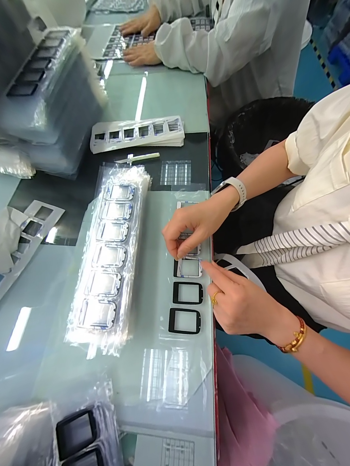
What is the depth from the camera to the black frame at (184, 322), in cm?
26.1
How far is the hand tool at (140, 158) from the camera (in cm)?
38.9
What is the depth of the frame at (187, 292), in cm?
27.6
